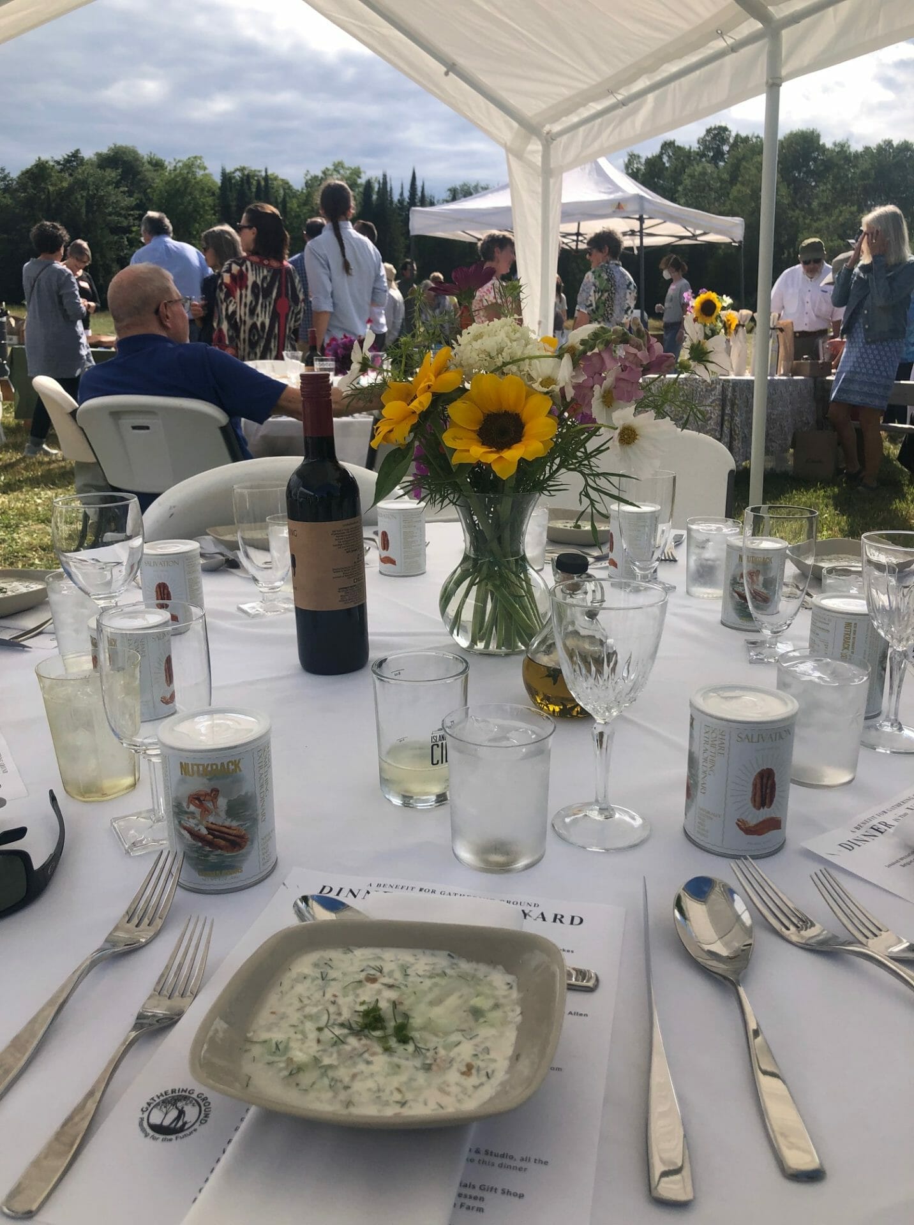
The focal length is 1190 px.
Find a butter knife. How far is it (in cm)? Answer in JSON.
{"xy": [662, 1109], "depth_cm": 59.0}
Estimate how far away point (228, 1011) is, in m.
0.61
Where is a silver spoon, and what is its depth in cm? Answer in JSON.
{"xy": [343, 910], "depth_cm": 71.6}
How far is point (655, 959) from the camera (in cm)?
69.9
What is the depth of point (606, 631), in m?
0.80
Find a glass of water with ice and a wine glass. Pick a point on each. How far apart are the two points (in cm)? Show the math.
Glass of water with ice: at (499, 785), depth ≈ 76.5 cm
Wine glass: at (604, 686), depth ≈ 81.8 cm
Difference in the image plane ≈ 9.6 cm
Depth difference = 81.8 − 76.5 = 5.3 cm
Distance = √(difference in the image plane² + depth difference²) = √(9.6² + 5.3²) = 11.0 cm
